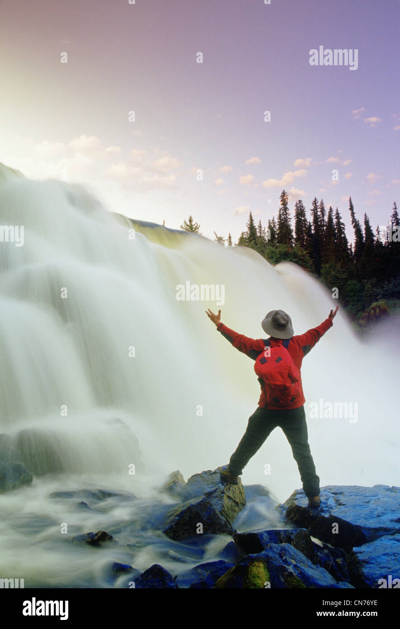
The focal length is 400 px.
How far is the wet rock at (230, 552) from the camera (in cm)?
424.2
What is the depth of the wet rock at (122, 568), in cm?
410.9
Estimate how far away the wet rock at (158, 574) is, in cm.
360.4
